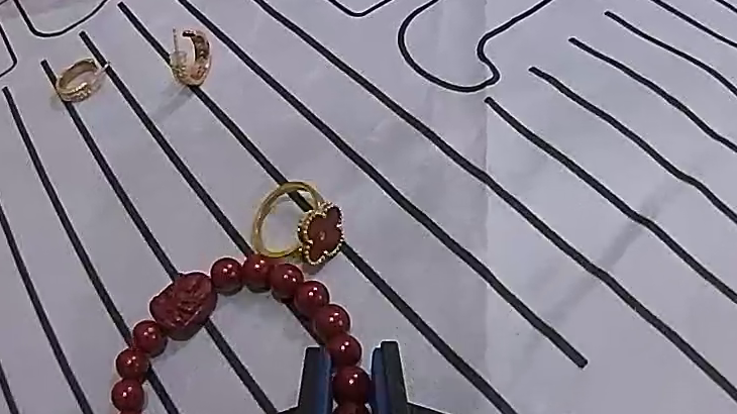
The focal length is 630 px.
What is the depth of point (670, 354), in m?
0.119
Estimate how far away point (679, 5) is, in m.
0.176
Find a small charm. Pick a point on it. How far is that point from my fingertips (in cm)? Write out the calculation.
Where the fingertips would meet: pixel (357, 388), depth ≈ 12.9 cm
Small charm: pixel (189, 299), depth ≈ 14.2 cm
Ahead = object depth - fingertip depth = 14.2 - 12.9 = 1.3 cm
Right of the fingertips ≈ -3.9 cm
Down from the fingertips ≈ -1.7 cm
Straight-line distance = √(ahead² + right² + down²) = √(1.3² + (-3.9)² + (-1.7)²) = 4.4 cm
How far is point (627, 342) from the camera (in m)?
0.123
